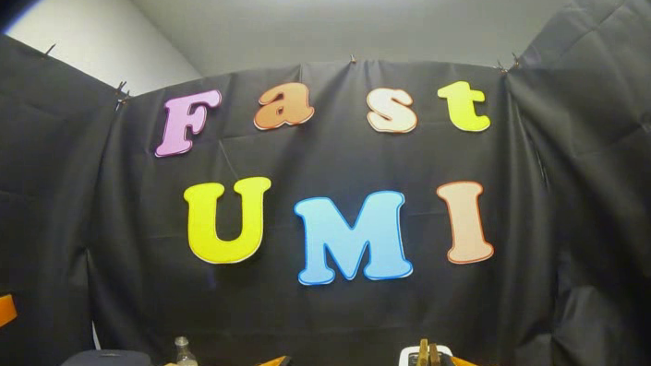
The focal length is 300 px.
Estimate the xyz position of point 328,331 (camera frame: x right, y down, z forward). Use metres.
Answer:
(-0.003, 0.540, 0.843)

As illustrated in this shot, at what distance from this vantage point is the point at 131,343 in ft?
2.800

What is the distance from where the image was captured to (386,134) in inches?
42.28

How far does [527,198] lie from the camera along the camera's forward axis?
0.867 metres

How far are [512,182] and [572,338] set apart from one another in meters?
0.664

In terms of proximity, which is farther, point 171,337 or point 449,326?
point 171,337

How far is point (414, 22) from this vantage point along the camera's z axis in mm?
2135

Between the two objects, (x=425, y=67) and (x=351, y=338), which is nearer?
(x=351, y=338)

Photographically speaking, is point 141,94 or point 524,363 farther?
point 141,94

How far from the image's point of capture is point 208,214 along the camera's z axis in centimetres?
101.9

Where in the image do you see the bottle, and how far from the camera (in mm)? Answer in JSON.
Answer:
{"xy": [188, 365], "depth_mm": 641}

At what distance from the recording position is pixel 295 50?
8.763 feet

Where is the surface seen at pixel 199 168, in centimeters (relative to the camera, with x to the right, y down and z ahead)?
(-50.1, -8.5, 110.7)

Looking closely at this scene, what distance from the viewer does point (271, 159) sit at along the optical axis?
42.78 inches

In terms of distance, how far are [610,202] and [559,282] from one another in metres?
0.386

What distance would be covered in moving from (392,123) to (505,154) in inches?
17.97

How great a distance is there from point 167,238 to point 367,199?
0.771 m

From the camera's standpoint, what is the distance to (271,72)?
1.270 meters
